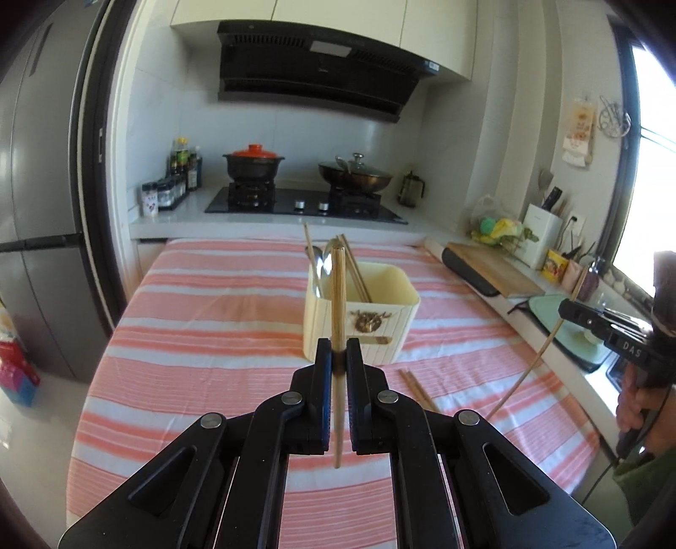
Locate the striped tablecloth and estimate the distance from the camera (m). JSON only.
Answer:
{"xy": [211, 330], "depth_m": 0.411}

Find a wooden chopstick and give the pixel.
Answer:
[338,296]

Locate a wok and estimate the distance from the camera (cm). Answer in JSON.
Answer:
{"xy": [355, 178], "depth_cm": 93.9}

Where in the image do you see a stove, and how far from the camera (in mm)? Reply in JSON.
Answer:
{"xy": [304, 207], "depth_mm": 938}

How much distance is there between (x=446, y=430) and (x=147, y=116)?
103.8 centimetres

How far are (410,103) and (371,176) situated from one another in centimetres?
68.3

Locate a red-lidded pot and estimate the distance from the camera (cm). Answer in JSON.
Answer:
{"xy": [254, 165], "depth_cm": 86.7}

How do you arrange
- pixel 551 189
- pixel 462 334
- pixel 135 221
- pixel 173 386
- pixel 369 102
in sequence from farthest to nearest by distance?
pixel 369 102 > pixel 551 189 > pixel 135 221 > pixel 462 334 > pixel 173 386

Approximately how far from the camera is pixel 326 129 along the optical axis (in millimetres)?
1164

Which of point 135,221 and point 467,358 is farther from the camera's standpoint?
point 135,221

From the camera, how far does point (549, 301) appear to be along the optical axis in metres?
0.572

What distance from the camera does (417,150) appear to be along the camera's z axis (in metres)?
1.299

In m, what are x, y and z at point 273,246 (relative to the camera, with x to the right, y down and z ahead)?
(-0.181, -0.096, 0.741)

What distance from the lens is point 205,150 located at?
41.25 inches

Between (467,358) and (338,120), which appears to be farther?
(338,120)

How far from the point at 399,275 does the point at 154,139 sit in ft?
3.204

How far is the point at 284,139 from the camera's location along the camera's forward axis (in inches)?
44.87

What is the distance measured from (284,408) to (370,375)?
3.4 cm

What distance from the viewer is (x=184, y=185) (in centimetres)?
91.1

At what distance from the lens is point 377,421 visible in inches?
2.71

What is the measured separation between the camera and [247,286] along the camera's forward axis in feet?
1.785

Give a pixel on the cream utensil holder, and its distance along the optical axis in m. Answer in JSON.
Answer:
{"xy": [372, 321], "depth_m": 0.358}

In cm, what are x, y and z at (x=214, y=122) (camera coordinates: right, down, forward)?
(-58.2, -75.7, 99.2)
